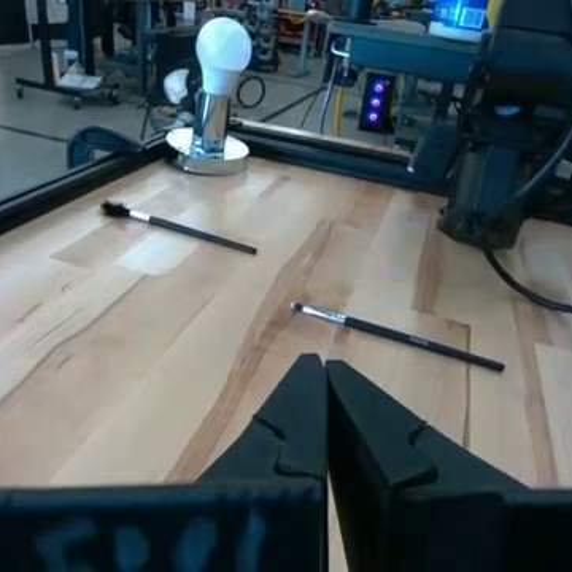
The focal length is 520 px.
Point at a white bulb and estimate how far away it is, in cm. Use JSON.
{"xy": [223, 38], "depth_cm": 52.6}
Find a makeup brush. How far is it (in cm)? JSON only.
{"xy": [113, 208], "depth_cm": 45.5}
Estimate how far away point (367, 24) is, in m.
0.896
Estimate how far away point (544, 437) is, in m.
0.277
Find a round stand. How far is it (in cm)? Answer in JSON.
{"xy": [205, 166], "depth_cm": 56.9}
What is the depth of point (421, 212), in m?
0.552
